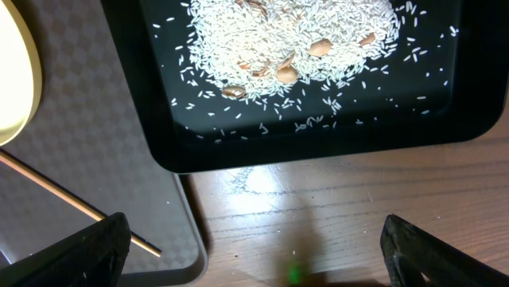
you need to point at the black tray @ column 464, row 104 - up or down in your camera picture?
up
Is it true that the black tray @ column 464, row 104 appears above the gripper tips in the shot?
yes
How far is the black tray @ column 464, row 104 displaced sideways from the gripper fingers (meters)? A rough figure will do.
right 0.17 meters
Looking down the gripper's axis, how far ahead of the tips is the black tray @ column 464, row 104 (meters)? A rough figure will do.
0.13 meters
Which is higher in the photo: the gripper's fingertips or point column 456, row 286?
the gripper's fingertips
